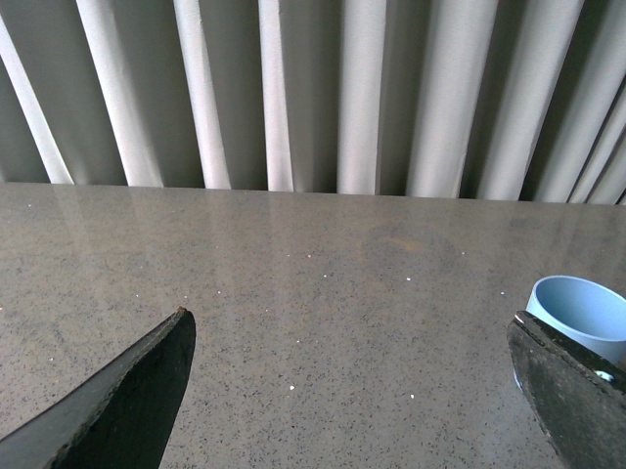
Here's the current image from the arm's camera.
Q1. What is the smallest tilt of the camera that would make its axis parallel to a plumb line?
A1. 60°

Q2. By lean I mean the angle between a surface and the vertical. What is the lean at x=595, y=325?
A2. 18°

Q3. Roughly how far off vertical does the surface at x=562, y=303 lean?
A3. 17°

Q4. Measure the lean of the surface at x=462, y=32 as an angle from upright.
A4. 7°

